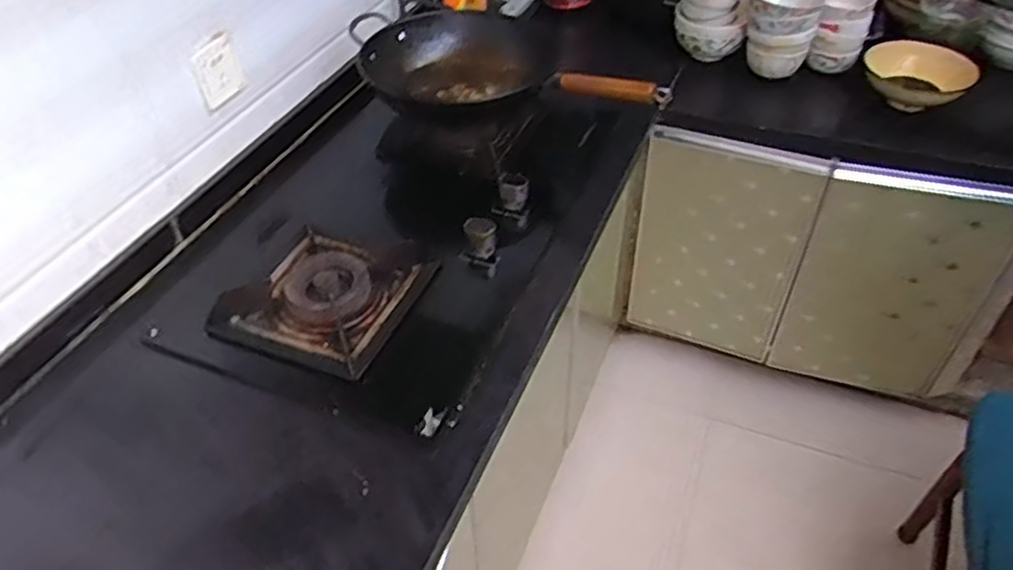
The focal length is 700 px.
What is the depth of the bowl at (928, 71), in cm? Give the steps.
Edge pixels: (868, 82), (976, 64)
Physical size ~ 20.7 cm
Size in the image = sqrt((976 - 868)**2 + (82 - 64)**2) = 109 px
Depth = focal length * physical size / size in the image = 700 * 20.7 / 109 = 132.9 cm
